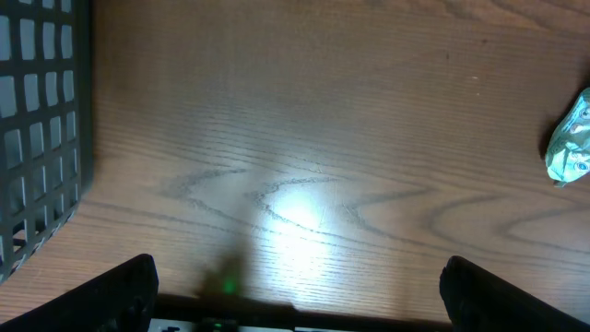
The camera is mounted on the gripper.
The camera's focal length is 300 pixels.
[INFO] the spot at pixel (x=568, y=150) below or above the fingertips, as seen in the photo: above
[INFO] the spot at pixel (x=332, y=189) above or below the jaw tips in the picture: above
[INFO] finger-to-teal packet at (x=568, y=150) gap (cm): 34.4
